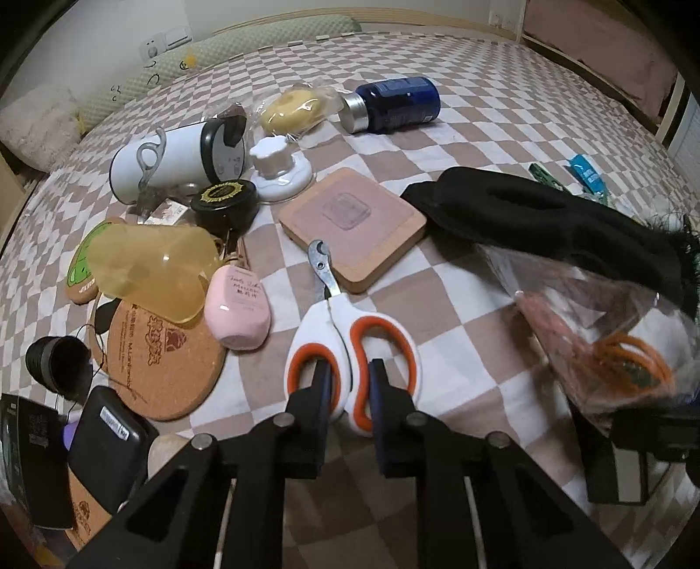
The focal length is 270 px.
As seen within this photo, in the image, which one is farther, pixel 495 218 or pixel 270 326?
pixel 270 326

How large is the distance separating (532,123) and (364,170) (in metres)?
0.29

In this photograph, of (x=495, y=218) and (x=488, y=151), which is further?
(x=488, y=151)

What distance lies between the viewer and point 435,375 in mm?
119

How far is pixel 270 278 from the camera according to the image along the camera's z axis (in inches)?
6.04

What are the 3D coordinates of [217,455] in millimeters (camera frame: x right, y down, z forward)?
(-38, 45, 62)

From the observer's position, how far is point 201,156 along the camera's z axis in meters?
0.15

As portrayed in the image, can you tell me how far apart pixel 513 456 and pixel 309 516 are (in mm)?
94

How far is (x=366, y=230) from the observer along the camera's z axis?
0.483 feet

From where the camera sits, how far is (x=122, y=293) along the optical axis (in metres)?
0.14

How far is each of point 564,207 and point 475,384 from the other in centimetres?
12.8

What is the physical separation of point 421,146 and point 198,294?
0.682ft

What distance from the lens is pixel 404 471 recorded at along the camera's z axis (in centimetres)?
6.6

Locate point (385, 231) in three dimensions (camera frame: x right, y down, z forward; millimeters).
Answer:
(21, -38, 146)

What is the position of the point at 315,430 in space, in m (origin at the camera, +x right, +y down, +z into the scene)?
(-0.010, 0.041, 0.076)

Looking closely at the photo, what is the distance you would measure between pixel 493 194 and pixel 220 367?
183 mm

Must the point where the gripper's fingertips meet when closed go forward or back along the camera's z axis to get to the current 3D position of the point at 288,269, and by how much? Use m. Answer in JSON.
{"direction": "forward", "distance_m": 0.024}

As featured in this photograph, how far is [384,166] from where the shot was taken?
18.6 cm

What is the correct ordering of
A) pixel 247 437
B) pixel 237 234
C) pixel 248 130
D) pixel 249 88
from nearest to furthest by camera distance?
1. pixel 247 437
2. pixel 237 234
3. pixel 248 130
4. pixel 249 88

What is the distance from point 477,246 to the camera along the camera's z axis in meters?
0.14

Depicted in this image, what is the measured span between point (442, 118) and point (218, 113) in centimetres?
28.5

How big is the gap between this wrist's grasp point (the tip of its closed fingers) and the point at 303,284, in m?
0.05

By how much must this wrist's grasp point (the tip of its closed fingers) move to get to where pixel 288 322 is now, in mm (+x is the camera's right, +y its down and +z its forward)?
(-31, -23, 10)

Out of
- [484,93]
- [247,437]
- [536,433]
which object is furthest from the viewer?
[484,93]

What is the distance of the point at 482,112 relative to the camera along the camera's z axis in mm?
244

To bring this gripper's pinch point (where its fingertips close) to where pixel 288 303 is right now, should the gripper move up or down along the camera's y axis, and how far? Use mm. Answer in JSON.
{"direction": "up", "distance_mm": 33}

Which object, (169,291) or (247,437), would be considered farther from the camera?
(169,291)
